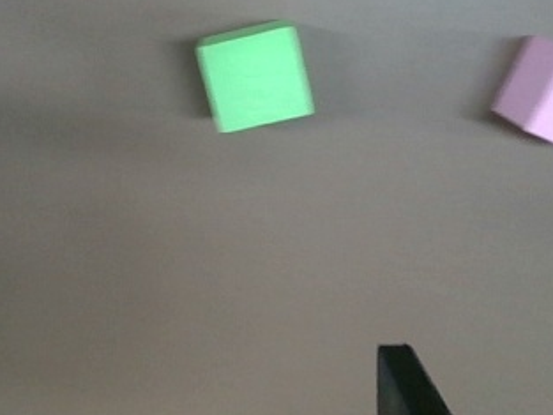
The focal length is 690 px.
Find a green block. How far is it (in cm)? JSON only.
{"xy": [251, 67], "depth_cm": 43.5}
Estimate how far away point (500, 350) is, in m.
0.535
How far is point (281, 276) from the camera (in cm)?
52.6
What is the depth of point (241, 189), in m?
0.512
